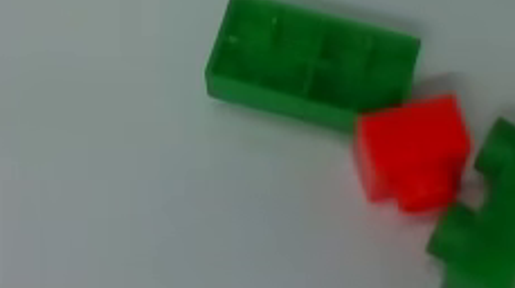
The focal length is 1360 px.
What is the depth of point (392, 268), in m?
0.21
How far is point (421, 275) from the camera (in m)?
0.21
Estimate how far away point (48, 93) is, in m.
0.22
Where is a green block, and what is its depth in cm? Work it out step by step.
Pixel: (288, 61)
Edge pixels: (215, 42), (407, 91)
Apparent span = √((407 − 215)² + (91 − 42)²) = 198 px
Physical span ≈ 3.1 cm
Depth = focal length × physical span / apparent span = 1360 × 3.1 / 198 = 21.3 cm
